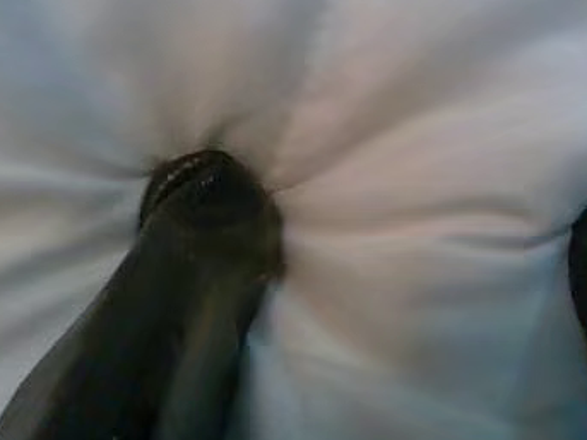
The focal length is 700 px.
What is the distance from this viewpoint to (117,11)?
9.1 centimetres

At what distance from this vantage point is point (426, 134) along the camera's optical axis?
88mm

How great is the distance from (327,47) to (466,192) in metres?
0.026

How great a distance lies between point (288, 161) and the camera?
94mm

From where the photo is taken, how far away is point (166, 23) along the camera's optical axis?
0.298ft

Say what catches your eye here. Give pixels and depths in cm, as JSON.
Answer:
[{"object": "white sheet", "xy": [461, 2], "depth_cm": 8.5}]

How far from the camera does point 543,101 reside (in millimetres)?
85

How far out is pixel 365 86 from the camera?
8.9cm

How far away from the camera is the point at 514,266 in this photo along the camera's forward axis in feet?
0.278

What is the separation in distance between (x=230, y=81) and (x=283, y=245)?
2.3cm

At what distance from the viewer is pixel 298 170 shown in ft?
0.309

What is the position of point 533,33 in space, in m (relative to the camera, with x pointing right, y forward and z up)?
(0.031, 0.086, 0.024)

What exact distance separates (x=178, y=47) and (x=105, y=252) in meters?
0.029

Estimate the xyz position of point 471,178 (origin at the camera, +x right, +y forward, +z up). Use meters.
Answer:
(0.022, 0.085, 0.005)
